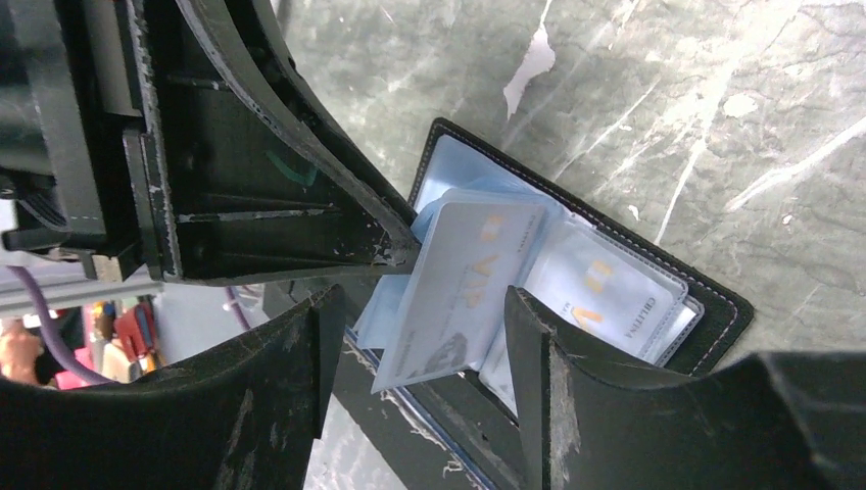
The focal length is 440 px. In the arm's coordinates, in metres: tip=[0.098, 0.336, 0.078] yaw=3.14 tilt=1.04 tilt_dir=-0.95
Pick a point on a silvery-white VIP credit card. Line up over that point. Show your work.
Silvery-white VIP credit card: at (479, 240)
Going straight down, the gripper lands at: (529, 276)
Error right in the image: about -0.001 m
Error up in the image: about 0.018 m
Image right, in the arm's axes = (cos(yaw), sin(yaw)) = (cos(3.14), sin(3.14)) = (-1.000, 0.002)
Image up, in the arm's axes = (-sin(yaw), cos(yaw)) = (-0.002, -1.000)
Move = error right * image right + error up * image up = -0.001 * (-1.000, 0.002) + 0.018 * (-0.002, -1.000) = (0.001, -0.018) m
Goal = tip + move = (0.098, 0.336) + (0.001, -0.018) = (0.099, 0.318) m
Length of the move = sqrt(0.001^2 + (-0.018)^2) = 0.018 m
Lined up before the move (within 0.02 m)? 0.018 < 0.02, so yes
